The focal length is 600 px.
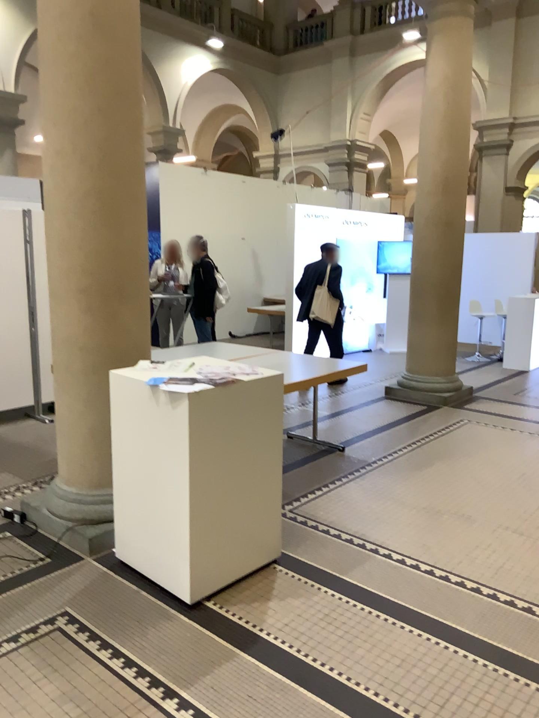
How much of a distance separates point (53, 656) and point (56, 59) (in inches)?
107

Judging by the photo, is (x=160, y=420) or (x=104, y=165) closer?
(x=160, y=420)

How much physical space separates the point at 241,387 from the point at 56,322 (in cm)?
118

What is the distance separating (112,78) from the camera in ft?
9.83

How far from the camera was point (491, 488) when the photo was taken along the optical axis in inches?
158

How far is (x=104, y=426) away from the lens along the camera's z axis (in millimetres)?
3285

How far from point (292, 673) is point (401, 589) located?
807 mm

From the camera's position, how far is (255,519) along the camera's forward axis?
294 centimetres

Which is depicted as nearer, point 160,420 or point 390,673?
point 390,673

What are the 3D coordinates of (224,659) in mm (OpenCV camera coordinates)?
(-179, 1177, 2326)

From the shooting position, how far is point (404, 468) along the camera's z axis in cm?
439

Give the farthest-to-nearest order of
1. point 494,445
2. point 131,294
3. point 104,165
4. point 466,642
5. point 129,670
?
point 494,445 > point 131,294 > point 104,165 > point 466,642 > point 129,670

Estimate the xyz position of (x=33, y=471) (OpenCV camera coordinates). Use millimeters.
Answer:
(-1644, 794, 4148)

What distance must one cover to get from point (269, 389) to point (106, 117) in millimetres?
1588

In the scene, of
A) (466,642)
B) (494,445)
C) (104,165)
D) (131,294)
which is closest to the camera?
(466,642)

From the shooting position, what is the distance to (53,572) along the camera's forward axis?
9.65ft

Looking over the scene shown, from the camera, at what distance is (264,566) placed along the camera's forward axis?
2996mm

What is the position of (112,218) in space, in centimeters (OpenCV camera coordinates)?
(-82, -72, 310)

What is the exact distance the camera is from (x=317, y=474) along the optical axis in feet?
14.1

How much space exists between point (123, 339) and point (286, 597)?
1570 millimetres

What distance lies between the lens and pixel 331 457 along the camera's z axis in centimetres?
462

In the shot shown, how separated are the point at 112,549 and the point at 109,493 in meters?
0.33

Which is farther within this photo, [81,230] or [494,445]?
[494,445]
